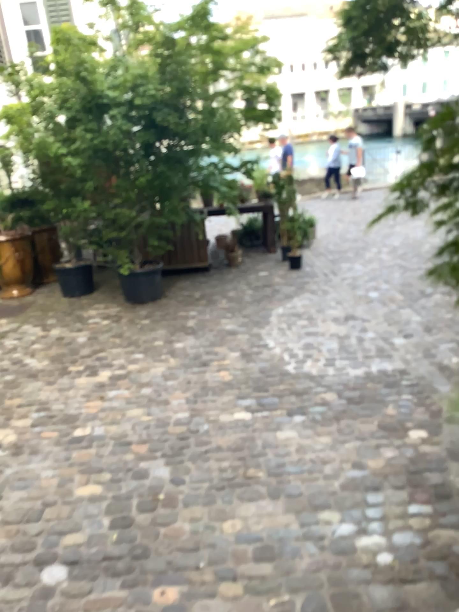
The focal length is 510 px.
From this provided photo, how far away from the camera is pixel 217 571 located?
1.89m

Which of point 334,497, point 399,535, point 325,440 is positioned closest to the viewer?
point 399,535

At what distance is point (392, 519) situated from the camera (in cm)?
211

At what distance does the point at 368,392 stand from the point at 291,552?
1421mm

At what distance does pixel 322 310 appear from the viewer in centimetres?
472

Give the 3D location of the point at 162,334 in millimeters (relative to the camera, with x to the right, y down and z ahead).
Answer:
(-580, 312, 4449)

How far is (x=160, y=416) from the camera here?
9.99 feet

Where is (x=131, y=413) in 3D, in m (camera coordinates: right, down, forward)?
(-0.59, 0.70, 3.10)

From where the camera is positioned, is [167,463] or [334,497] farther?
[167,463]

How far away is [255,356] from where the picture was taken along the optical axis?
12.6 ft

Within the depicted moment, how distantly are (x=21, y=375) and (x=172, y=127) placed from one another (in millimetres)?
2703

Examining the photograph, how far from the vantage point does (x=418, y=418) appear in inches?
111

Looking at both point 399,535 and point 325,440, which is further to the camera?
point 325,440

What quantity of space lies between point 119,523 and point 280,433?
993 mm

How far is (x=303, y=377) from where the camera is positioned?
3.43 metres

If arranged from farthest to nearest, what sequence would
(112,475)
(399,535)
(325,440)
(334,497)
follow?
(325,440) → (112,475) → (334,497) → (399,535)

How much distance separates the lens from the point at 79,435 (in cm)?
289

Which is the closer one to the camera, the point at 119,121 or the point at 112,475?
the point at 112,475

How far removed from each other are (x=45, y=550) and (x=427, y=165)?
2005mm

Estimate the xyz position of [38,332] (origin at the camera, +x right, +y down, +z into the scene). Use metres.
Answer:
(-1.77, 0.31, 4.71)

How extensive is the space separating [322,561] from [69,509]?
114cm

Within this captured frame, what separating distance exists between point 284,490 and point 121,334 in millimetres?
2572

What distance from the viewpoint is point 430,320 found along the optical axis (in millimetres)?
4254
